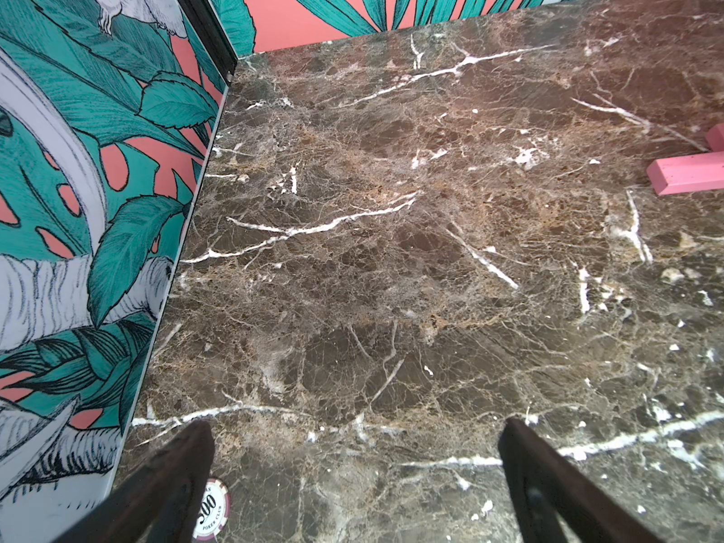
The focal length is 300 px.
[INFO] depth reading for the spot at <684, 144> (inches): 12
[INFO] Euclidean distance the spot at <204, 183> to the side wall at <45, 235> (inches): 7
[INFO] sensor-to-side wall at <45, 235> distance (inches): 10
[INFO] measured depth of the spot at <59, 64> (inches): 11
[INFO] further back: the spot at <204, 183> or the spot at <126, 360>: spot at <204, 183>
[INFO] distance from the spot at <126, 360> to the spot at <254, 510> (inches): 9
[INFO] dist the spot at <575, 376> to the spot at <59, 64> (inches): 21
